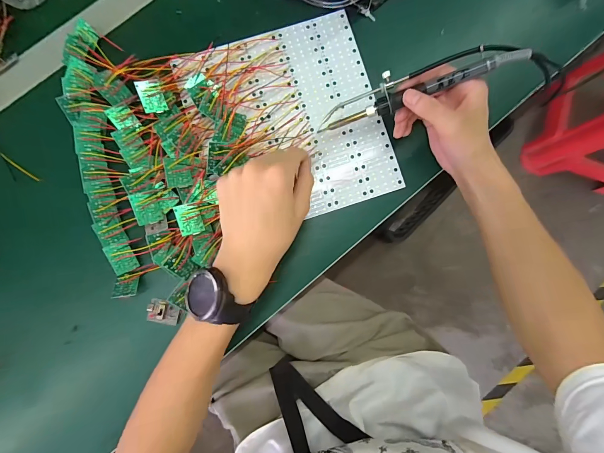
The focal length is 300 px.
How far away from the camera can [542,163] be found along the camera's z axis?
1201 mm

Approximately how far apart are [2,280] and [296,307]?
0.38 metres

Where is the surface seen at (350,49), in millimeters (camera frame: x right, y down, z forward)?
(61, -224, 385)

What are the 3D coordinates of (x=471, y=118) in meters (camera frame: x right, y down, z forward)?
(0.180, -0.115, 0.322)

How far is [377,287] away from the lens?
3.546ft

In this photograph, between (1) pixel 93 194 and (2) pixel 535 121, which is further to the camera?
(2) pixel 535 121

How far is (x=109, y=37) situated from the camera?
370mm

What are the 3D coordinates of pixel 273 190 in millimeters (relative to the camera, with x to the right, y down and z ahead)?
(-25, -32, 269)

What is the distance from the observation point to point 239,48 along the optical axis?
382mm

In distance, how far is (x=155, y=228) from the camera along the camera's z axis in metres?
0.35

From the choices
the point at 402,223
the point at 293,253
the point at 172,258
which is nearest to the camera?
the point at 172,258

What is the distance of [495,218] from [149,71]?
0.44 meters

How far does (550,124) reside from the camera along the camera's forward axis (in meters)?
1.08

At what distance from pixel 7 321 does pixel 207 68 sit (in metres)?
0.41

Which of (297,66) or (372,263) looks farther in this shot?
(372,263)

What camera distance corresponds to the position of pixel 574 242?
1242 mm

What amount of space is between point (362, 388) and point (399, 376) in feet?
0.18

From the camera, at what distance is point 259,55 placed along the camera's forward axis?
382mm

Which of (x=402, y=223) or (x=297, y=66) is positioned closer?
(x=297, y=66)

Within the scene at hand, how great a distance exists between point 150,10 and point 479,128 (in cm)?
42.0

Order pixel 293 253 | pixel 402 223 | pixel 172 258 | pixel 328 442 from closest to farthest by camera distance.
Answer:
1. pixel 172 258
2. pixel 293 253
3. pixel 328 442
4. pixel 402 223

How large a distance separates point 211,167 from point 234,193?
0.08 m

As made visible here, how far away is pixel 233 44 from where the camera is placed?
382mm
